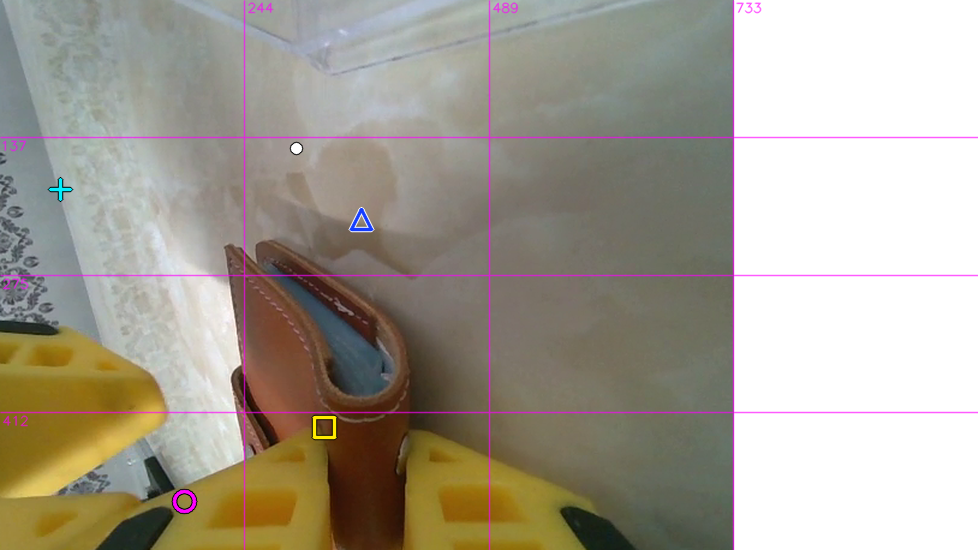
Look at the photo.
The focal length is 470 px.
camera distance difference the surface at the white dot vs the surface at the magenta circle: 4.4cm
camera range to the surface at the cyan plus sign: 48.1cm
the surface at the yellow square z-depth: 7.5cm
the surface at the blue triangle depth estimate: 9.7cm
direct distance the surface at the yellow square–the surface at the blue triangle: 4.3cm
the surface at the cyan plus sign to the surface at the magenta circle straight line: 52.1cm
